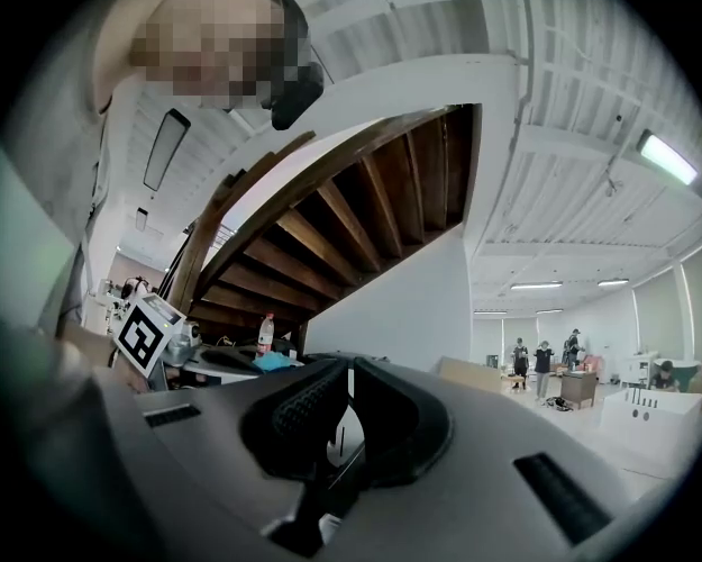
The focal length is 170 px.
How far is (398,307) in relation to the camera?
1621mm

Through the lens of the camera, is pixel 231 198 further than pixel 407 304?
No

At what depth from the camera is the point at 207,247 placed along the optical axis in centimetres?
102.7

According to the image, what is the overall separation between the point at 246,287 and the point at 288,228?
558 millimetres

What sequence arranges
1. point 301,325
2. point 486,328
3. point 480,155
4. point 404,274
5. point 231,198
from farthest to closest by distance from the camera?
point 486,328, point 301,325, point 404,274, point 231,198, point 480,155

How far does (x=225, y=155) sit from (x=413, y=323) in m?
2.395

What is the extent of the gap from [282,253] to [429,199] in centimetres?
124.1

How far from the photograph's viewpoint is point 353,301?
1799 mm

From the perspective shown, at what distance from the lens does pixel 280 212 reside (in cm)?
77.9

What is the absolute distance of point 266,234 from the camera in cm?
103.1

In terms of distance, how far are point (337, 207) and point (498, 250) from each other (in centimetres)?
226.1

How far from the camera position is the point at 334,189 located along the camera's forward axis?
900 millimetres

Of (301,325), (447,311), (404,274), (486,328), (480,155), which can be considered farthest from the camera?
(486,328)

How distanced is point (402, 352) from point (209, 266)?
1.709 metres

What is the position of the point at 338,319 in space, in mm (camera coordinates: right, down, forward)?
(-134, 419, 1810)

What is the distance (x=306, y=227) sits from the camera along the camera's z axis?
1.034 m

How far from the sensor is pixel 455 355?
1323mm

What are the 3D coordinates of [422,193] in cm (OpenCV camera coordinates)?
(57.7, -70.1, 121.7)

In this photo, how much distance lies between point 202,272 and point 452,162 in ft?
6.500

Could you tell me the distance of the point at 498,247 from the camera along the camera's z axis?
73.24 inches

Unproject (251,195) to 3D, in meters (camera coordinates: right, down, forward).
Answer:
(-0.678, -0.579, 0.985)

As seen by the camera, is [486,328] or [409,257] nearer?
[409,257]

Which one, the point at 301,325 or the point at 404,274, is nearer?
the point at 404,274
